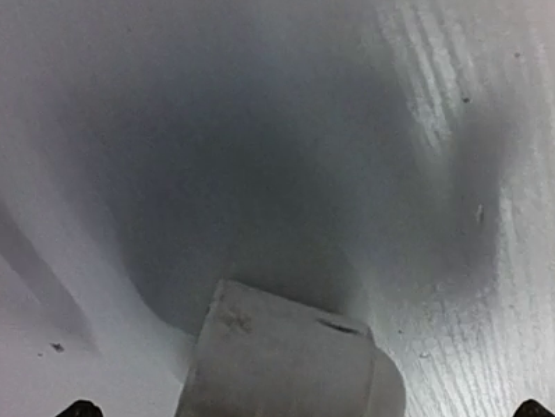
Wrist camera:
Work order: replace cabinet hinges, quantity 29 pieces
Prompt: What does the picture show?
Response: A pale, blocky object with a rounded part on its right side sits at the bottom of the view, against a light grey surface with a broad dark shadow.

Prompt: From the camera's point of view, is the surface at (166,303) or the surface at (38,99) farther away?
Response: surface at (166,303)

Prompt: depth of the surface at (108,59)
(in cm) No need to be exact.
Response: 7

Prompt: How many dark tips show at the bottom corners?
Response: Two, one in each corner.

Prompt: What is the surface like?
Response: It is a pale grey, slightly shiny surface with small dark specks and a streaky reflection.

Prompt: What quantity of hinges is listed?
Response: The work order lists 29 pieces.

Prompt: Estimate depth: the point located at (287,414). (in cm) No need to be exact.
Response: 7

Prompt: Along the viewing direction, how far away is the surface at (317,356)? (in cm) No need to be exact.
Response: 8

